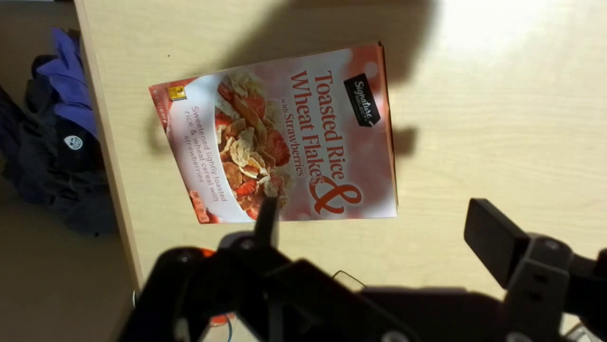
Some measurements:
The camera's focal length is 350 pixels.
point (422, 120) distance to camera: 40.1 centimetres
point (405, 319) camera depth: 8.5 centimetres
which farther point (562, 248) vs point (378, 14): point (378, 14)
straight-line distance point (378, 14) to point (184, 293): 35.4 centimetres
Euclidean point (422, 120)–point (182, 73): 30.5 centimetres
